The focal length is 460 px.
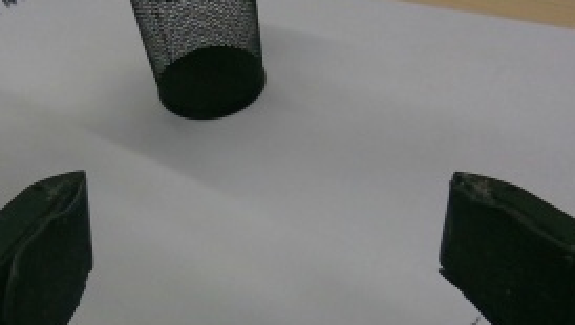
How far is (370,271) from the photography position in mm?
239

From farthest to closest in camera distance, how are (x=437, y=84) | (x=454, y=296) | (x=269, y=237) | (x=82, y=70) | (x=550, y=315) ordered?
(x=82, y=70) → (x=437, y=84) → (x=269, y=237) → (x=454, y=296) → (x=550, y=315)

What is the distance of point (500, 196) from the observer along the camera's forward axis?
8.9 cm

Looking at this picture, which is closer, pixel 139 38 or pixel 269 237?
pixel 269 237

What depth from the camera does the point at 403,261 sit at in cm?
24.2

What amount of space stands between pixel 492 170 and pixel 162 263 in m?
0.195

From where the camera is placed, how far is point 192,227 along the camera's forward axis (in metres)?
0.261

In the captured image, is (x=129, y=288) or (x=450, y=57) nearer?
(x=129, y=288)

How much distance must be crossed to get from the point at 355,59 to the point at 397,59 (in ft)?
0.100

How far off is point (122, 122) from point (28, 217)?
27.1 centimetres

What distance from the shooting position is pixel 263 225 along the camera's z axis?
26.0 cm

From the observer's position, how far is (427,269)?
0.784ft

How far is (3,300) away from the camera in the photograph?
0.058 m

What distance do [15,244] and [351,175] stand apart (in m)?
0.234

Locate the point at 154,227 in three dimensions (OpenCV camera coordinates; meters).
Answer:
(-0.078, 0.038, 0.261)

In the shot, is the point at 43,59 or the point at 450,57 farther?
the point at 43,59

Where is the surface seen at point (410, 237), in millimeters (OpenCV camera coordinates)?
(64, 40, 252)

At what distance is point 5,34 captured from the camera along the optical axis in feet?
1.379

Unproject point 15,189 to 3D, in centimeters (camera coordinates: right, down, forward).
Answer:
(-18.2, 1.8, 28.5)

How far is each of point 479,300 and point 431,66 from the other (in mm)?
282

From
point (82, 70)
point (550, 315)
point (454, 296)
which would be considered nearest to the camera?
point (550, 315)

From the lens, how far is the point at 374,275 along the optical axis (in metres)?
0.237

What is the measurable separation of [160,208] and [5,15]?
1.104 feet
